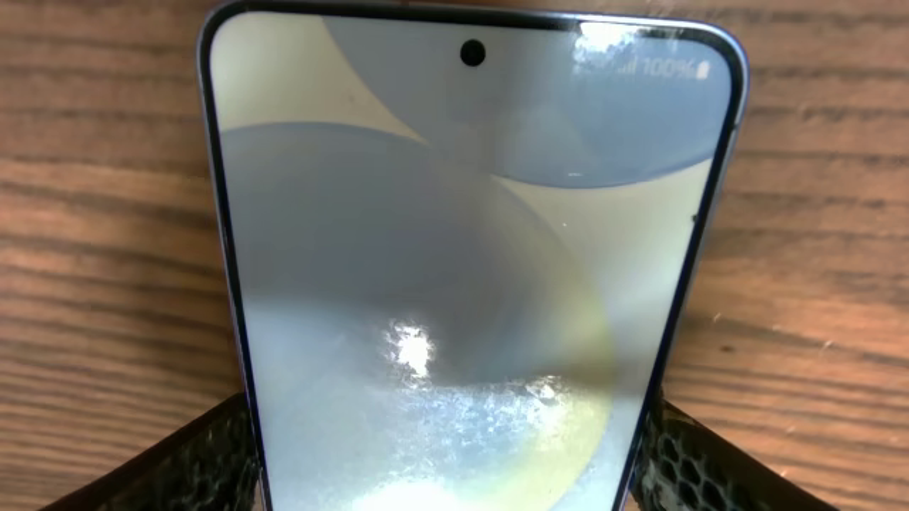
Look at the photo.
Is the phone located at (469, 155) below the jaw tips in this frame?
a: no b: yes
a
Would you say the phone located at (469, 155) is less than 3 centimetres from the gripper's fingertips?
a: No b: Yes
a
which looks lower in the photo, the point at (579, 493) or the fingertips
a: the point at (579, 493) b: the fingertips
a
